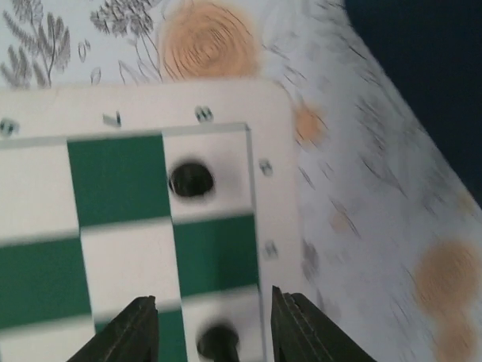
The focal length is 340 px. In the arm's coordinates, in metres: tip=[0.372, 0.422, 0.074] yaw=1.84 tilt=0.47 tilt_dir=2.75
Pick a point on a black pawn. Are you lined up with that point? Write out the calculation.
Black pawn: at (192, 180)
Spot straight below the gripper: (186, 262)
Offset right in the picture ≈ 0.000 m
Offset up in the picture ≈ 0.035 m
Picture right, in the arm's axes = (cos(yaw), sin(yaw)) = (cos(1.84), sin(1.84)) = (-0.266, 0.964)
Picture up, in the arm's axes = (-sin(yaw), cos(yaw)) = (-0.964, -0.266)
Move = offset right × picture right + offset up × picture up = 0.000 × (-0.266, 0.964) + 0.035 × (-0.964, -0.266) = (-0.034, -0.009) m
New position = tip + move = (0.372, 0.422) + (-0.034, -0.009) = (0.338, 0.413) m
Distance to move = √((-0.034)² + (-0.009)²) = 0.035 m
Lined up (within 0.02 m)? 0.035 ≥ 0.02, so no
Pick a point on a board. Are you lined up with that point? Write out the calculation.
Board: at (37, 228)
Spot straight below the gripper: (186, 262)
Offset right in the picture ≈ -0.059 m
Offset up in the picture ≈ 0.018 m
Picture right, in the arm's axes = (cos(yaw), sin(yaw)) = (cos(1.84), sin(1.84)) = (-0.266, 0.964)
Picture up, in the arm's axes = (-sin(yaw), cos(yaw)) = (-0.964, -0.266)
Move = offset right × picture right + offset up × picture up = -0.059 × (-0.266, 0.964) + 0.018 × (-0.964, -0.266) = (-0.002, -0.062) m
New position = tip + move = (0.372, 0.422) + (-0.002, -0.062) = (0.370, 0.360) m
Distance to move = √((-0.002)² + (-0.062)²) = 0.062 m
Lined up (within 0.02 m)? 0.062 ≥ 0.02, so no
